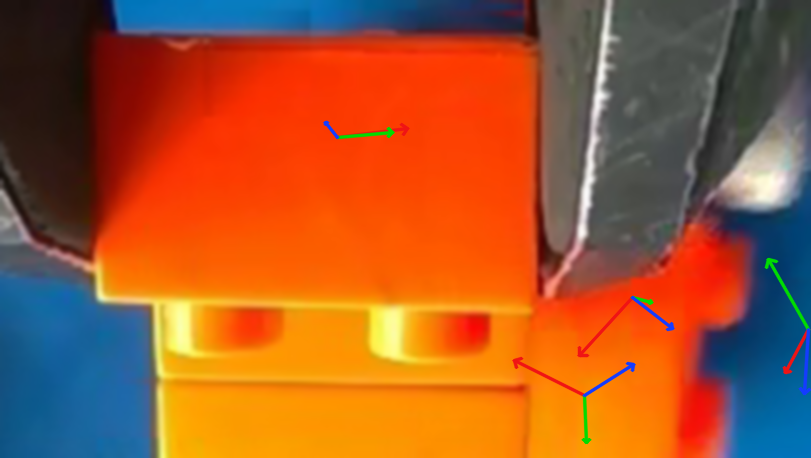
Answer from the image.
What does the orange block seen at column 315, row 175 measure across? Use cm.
1.9cm
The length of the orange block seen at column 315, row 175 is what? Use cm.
3.1cm
